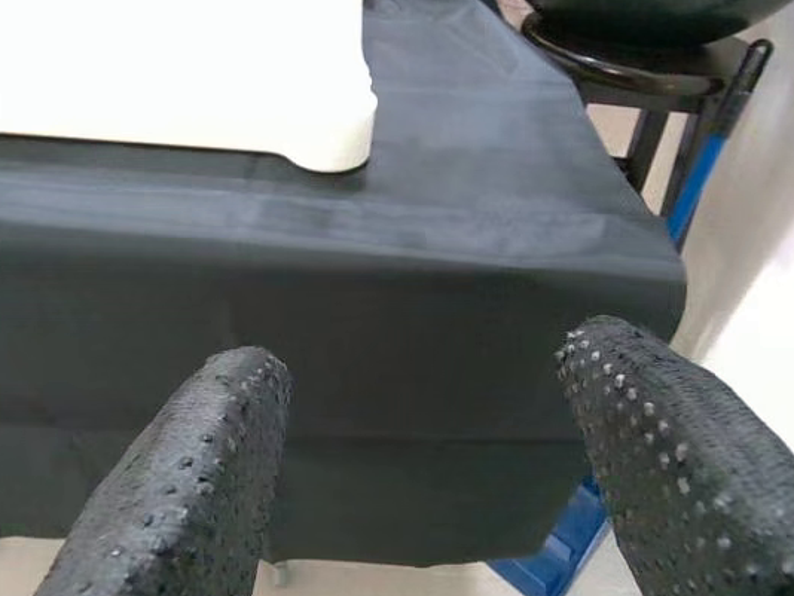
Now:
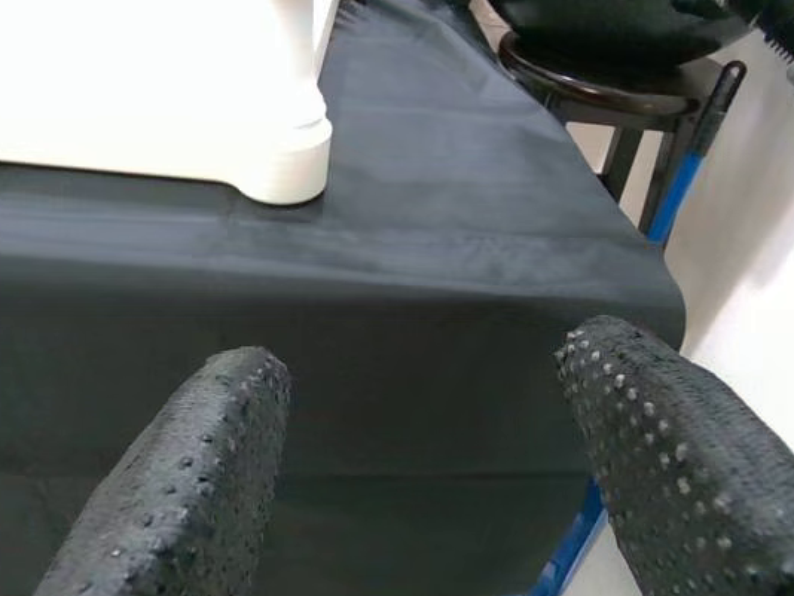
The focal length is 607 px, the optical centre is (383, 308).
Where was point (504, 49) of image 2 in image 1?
[526, 31]
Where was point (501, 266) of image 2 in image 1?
[509, 239]
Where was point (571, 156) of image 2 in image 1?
[585, 135]
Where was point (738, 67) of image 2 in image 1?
[764, 46]
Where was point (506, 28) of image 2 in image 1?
[529, 10]
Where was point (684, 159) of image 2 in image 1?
[707, 141]
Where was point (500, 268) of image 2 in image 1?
[507, 241]
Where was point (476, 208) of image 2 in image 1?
[488, 184]
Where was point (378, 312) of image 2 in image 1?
[389, 281]
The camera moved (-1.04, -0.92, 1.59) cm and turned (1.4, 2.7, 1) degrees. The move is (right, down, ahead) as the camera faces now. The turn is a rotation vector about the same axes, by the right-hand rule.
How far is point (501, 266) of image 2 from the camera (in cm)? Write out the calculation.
Match in image 1: (509, 239)
Lens distortion: small
Without the rotation = (509, 239) rotated by (-1.4, -2.7, -1) degrees = (478, 253)
Parallax in x = 478 − 501 = -23 px
Pixels from centre = 478 − 383 = 95 px
Depth = (focal length × move right − pixels from centre × move ahead) ÷ parallax = (607 × (-1.04) − 95 × 1.59) ÷ (-23) = (-631.28 − 151.05) ÷ (-23) = -782.33 ÷ (-23) = 34.0 cm
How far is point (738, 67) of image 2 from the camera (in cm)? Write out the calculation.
Match in image 1: (764, 46)
Lens distortion: small
Without the rotation = (764, 46) rotated by (-1.4, -2.7, -1) degrees = (717, 64)
Parallax in x = 717 − 738 = -21 px
Pixels from centre = 717 − 383 = 334 px
Depth = (focal length × move right − pixels from centre × move ahead) ÷ parallax = (607 × (-1.04) − 334 × 1.59) ÷ (-21) = (-631.28 − 531.06) ÷ (-21) = -1162.34 ÷ (-21) = 55.3 cm
